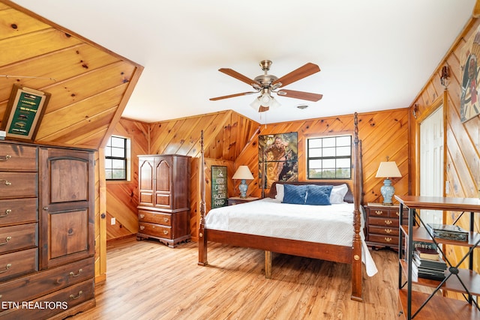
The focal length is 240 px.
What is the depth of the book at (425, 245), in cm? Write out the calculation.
Endpoints: (414, 245), (436, 246)
Actual size ≈ 15.6 cm
Size in pixels = √((436 - 414)² + (246 - 245)²) = 22 px
Distance from the camera = focal length × actual size / size in pixels = 240 × 15.6 / 22 = 170.2 cm
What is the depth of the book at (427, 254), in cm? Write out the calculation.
Endpoints: (414, 252), (439, 255)
Actual size ≈ 16.0 cm
Size in pixels = √((439 - 414)² + (255 - 252)²) = 25 px
Distance from the camera = focal length × actual size / size in pixels = 240 × 16.0 / 25 = 153.6 cm
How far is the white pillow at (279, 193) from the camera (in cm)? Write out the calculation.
Endpoints: (280, 183), (279, 201)
Actual size ≈ 36.9 cm
Size in pixels = √((280 - 279)² + (201 - 183)²) = 18 px
Distance from the camera = focal length × actual size / size in pixels = 240 × 36.9 / 18 = 492.0 cm
